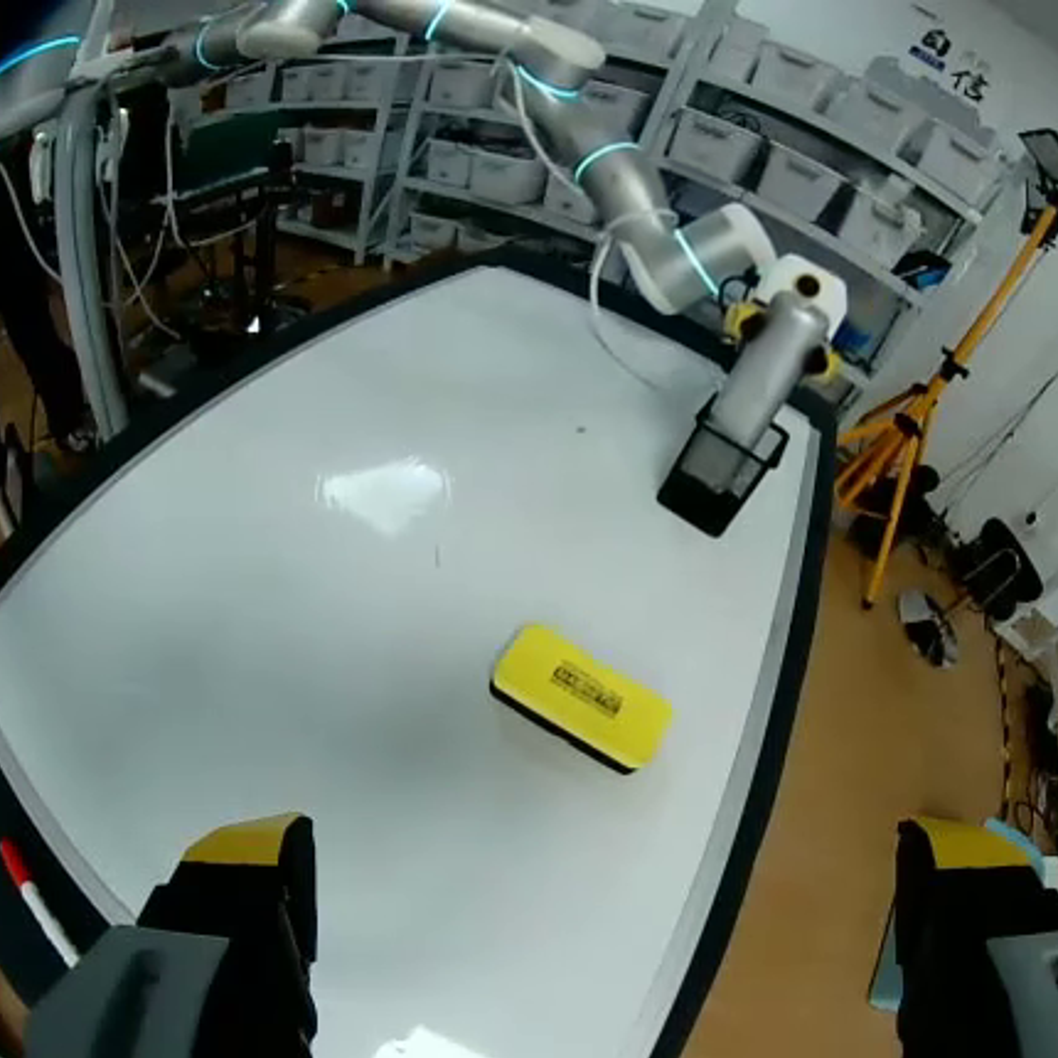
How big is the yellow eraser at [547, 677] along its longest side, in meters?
0.108 meters
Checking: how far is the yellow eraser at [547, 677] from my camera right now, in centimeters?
31.2 centimeters
